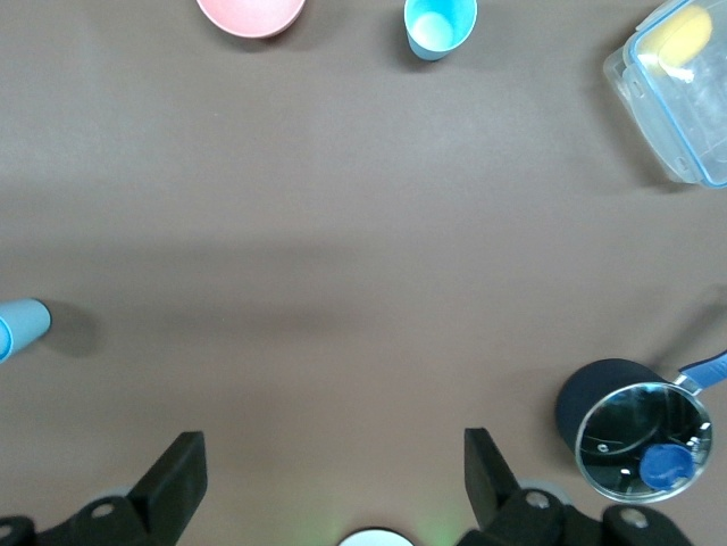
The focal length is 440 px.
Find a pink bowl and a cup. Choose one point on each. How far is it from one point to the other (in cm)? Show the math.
Pink bowl: at (243, 17), depth ≈ 52.3 cm
Cup: at (437, 23), depth ≈ 52.6 cm
Gap in the image plane ≈ 23.4 cm
Depth gap = 52.6 − 52.3 = 0.3 cm
Distance = √(gap in the image plane² + depth gap²) = √(23.4² + 0.3²) = 23.4 cm
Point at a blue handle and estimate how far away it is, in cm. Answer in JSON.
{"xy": [708, 372], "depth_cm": 53.6}
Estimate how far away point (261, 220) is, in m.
0.595
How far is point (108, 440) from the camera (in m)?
0.676
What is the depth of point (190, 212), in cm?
59.6
